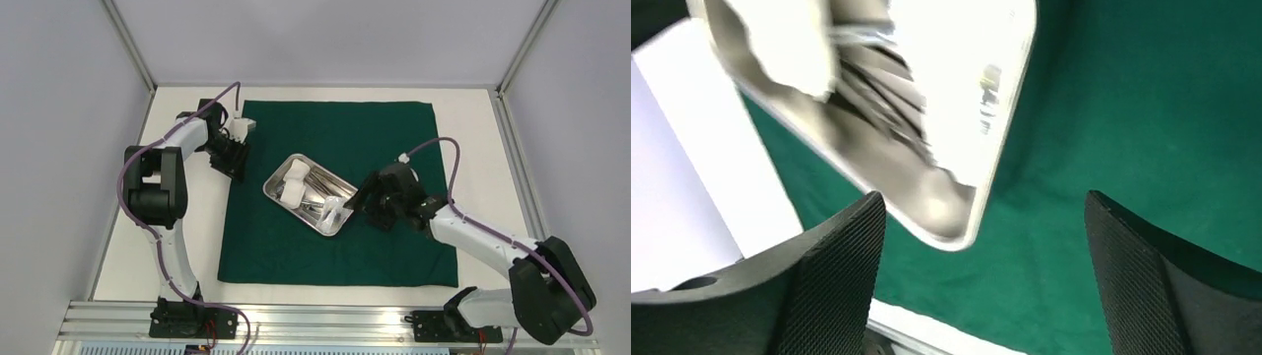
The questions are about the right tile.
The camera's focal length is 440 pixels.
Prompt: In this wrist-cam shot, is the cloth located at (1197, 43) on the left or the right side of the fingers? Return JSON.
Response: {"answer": "right"}

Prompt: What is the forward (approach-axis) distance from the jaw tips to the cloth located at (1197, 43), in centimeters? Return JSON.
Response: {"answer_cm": 4.1}

